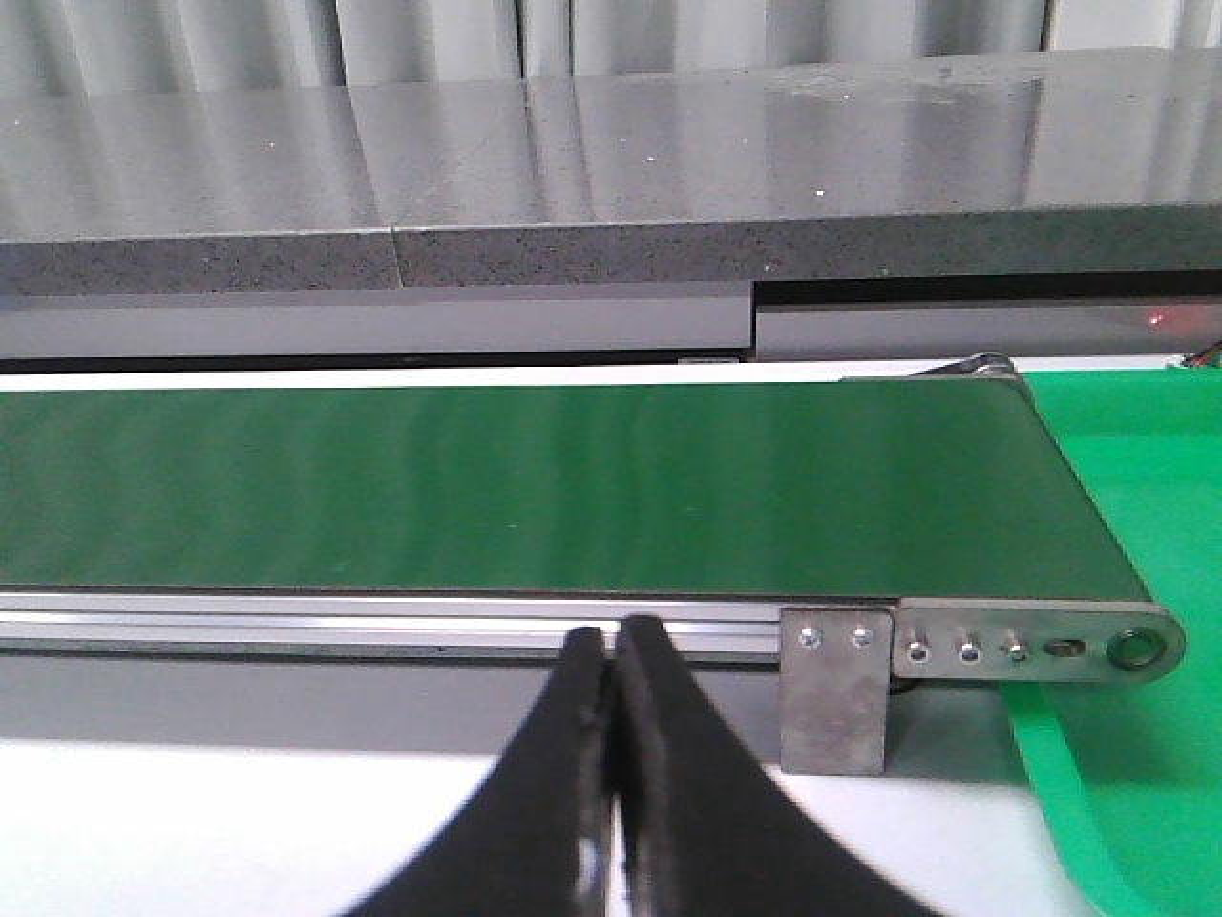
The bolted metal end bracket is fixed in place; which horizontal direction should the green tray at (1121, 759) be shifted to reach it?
Left.

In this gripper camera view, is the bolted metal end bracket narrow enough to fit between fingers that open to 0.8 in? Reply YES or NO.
NO.

